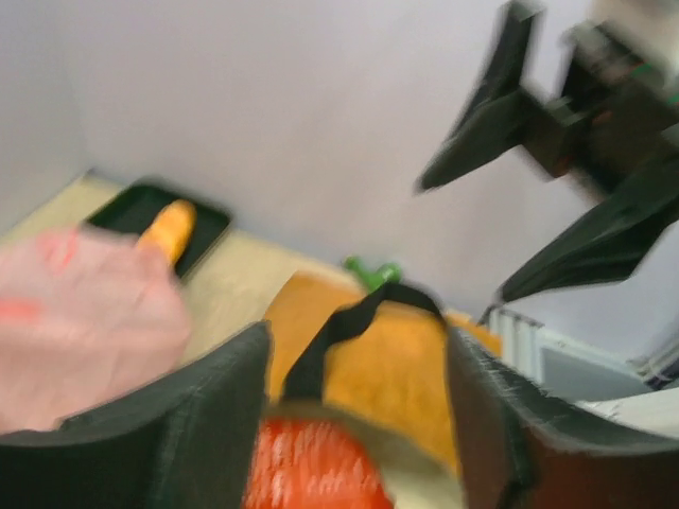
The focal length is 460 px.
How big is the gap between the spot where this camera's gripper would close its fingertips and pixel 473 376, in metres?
0.055

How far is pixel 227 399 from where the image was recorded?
104 millimetres

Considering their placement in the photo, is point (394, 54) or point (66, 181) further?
point (66, 181)

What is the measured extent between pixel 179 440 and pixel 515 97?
0.260 m

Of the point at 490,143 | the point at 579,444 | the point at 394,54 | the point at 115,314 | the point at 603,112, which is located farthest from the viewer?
the point at 394,54

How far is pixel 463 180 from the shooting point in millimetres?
649

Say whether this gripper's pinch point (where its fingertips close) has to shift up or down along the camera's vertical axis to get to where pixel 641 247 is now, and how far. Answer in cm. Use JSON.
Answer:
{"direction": "up", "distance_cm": 2.9}

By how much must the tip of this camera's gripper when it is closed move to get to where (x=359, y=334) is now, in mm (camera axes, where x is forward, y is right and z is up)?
(258, 12, -46)

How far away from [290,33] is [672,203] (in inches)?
20.26

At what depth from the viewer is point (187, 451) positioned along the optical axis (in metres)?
0.083

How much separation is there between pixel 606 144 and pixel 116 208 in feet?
2.404

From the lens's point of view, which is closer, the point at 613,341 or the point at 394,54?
the point at 394,54

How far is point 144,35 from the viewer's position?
64.3 cm

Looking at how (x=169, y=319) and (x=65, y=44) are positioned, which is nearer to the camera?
(x=169, y=319)

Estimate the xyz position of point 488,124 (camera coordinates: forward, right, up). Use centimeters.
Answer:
(27.4, 9.2, 8.0)

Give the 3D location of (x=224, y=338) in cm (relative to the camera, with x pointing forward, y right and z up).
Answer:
(64.8, -15.8, -11.7)

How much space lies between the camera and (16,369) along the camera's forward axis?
16.24 inches

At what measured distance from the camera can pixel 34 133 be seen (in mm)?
680

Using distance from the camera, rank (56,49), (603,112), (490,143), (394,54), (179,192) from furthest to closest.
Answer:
(179,192) > (56,49) > (394,54) > (490,143) > (603,112)

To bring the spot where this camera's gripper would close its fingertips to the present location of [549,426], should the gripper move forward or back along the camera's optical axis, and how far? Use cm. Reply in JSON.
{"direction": "back", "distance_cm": 8.1}

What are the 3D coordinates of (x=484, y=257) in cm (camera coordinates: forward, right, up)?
(72.4, 23.7, -0.4)

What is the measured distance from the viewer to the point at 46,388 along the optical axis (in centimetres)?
42.5

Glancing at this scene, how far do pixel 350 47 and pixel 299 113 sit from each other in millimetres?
123

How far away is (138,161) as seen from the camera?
2.600ft

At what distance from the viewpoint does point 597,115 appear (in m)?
0.231

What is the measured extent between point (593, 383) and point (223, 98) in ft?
2.396

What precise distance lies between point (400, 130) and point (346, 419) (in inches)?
15.59
